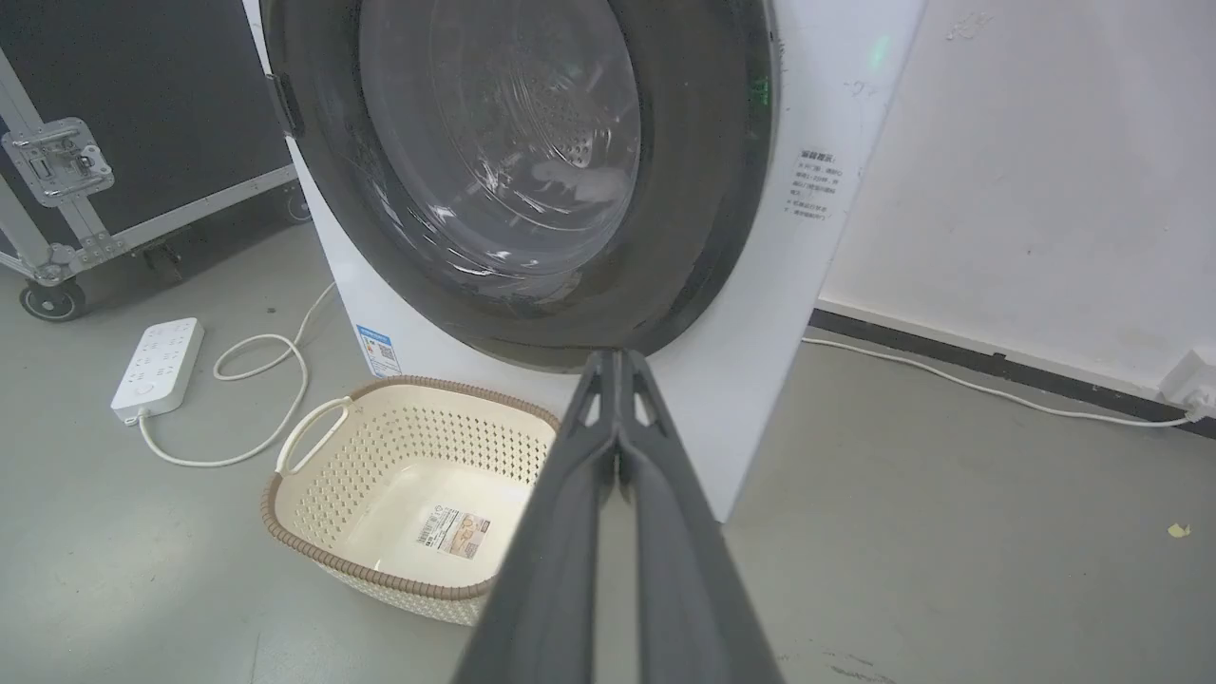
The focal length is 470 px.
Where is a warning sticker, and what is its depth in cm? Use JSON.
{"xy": [453, 530], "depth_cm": 60.2}
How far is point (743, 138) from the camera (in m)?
0.275
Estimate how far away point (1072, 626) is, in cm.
52.6
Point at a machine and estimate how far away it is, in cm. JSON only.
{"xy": [580, 160], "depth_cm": 42.9}
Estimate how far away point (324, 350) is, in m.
0.874
